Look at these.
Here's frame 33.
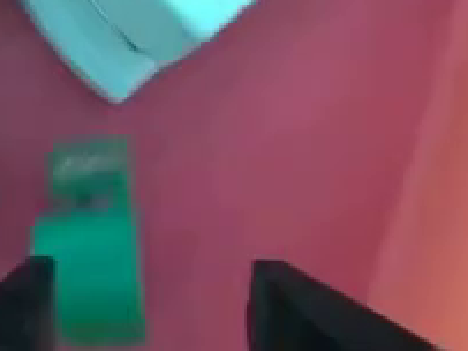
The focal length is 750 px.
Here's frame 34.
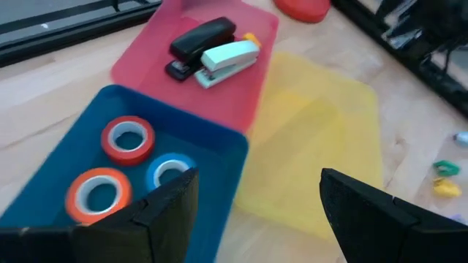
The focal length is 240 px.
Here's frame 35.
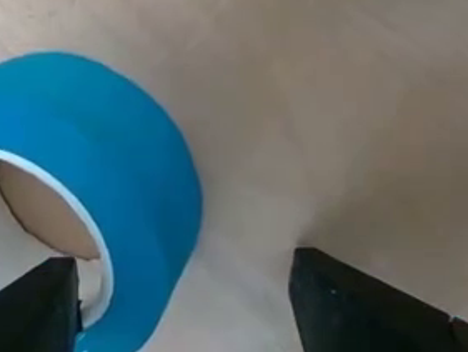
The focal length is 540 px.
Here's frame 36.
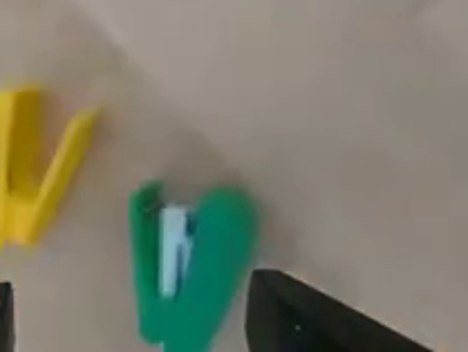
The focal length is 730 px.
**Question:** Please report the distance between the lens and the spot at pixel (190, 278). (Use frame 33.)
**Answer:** Approximately 163 mm

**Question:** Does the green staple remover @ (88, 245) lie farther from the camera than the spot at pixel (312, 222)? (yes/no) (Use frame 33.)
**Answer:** No

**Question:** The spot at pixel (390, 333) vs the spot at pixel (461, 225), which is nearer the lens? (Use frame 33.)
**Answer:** The spot at pixel (390, 333)

